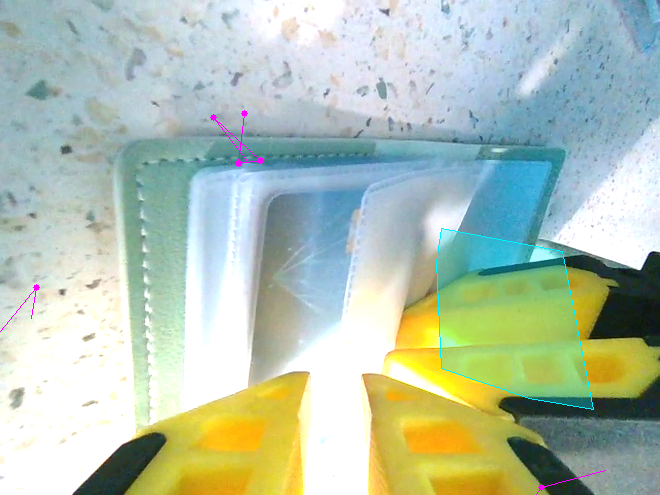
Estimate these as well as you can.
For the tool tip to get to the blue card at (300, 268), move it 8 mm left, 27 mm up and 12 mm forward.
